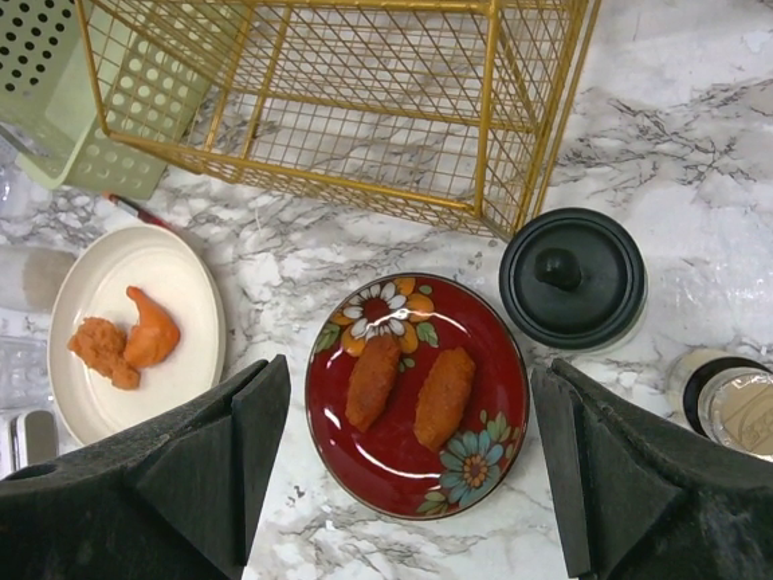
Question: Which side should I shove the black lid from, left or right, so it slides out of the frame across the closer side edge?
Answer: left

Question: Cutting the print down the middle and keeping only the left piece, would you still have most of the black lid?
Answer: no

